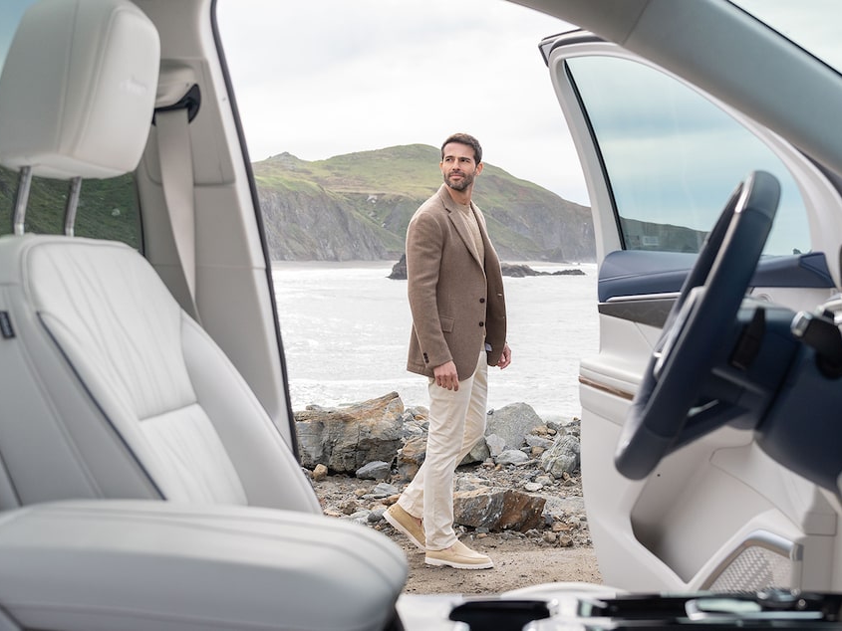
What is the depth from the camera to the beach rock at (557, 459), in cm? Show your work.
Edges: (559, 434), (559, 478)
Actual span across the view ≈ 23.4 cm
Span in pixels = 478 - 434 = 44 px
Focal length ≈ 930 px
Distance from the camera = focal length · actual span / span in pixels = 930 · 23.4 / 44 = 494.6 cm
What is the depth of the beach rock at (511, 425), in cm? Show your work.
Edges: (486, 424), (543, 424)
Actual span across the view ≈ 34.0 cm
Span in pixels = 543 - 486 = 57 px
Distance from the camera = focal length · actual span / span in pixels = 930 · 34.0 / 57 = 554.7 cm
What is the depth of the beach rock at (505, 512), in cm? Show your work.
Edges: (453, 501), (543, 511)
Actual span across the view ≈ 37.6 cm
Span in pixels = √((543 - 453)² + (511 - 501)²) = 91 px
Distance from the camera = focal length · actual span / span in pixels = 930 · 37.6 / 91 = 384.3 cm
